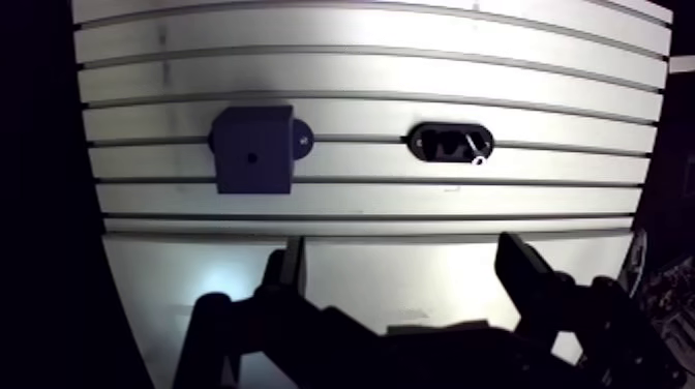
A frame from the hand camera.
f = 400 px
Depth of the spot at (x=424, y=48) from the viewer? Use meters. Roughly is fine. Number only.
0.40
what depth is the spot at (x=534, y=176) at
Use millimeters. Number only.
467
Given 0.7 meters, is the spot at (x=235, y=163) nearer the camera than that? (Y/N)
Y
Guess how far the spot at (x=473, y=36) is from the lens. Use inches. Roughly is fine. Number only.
16
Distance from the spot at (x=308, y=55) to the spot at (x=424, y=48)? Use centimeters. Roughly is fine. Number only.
13
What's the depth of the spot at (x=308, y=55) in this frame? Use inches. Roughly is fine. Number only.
16
